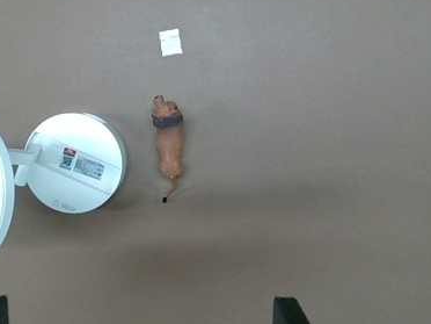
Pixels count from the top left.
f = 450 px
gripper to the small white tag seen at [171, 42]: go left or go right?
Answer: Right
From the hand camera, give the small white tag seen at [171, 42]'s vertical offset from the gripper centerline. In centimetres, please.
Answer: Up: 14.2 centimeters
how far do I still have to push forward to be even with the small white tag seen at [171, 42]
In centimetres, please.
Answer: 38.6 centimeters
